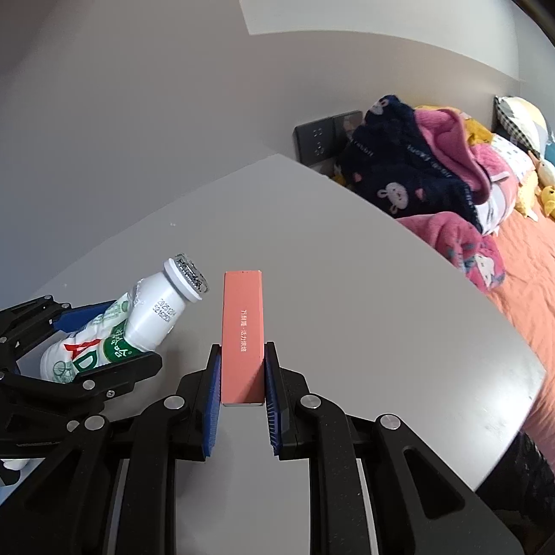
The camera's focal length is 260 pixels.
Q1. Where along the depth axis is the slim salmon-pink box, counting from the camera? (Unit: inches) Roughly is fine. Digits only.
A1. 5

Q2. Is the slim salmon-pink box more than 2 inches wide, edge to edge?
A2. no

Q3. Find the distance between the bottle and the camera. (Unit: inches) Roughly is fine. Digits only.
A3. 6

